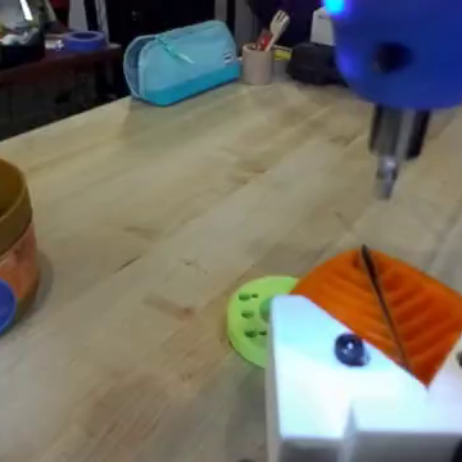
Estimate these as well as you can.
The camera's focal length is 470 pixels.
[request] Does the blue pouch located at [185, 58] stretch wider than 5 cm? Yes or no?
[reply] yes
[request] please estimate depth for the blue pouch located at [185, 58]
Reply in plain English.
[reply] Approximately 77.0 cm.
